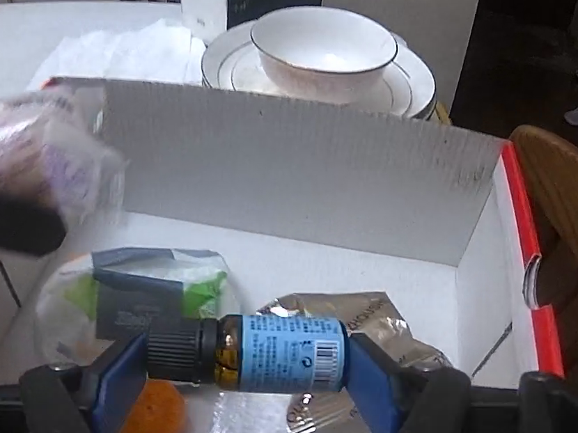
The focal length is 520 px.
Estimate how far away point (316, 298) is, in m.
0.263
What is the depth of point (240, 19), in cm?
50.9
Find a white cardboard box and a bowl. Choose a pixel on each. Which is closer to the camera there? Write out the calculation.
White cardboard box: pixel (311, 197), depth ~ 32.1 cm
Bowl: pixel (315, 53), depth ~ 41.6 cm
Depths: 32.1 < 41.6
Closer to the camera: white cardboard box
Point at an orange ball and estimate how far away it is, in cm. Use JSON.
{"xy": [156, 420], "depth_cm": 23.1}
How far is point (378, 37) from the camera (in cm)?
39.7
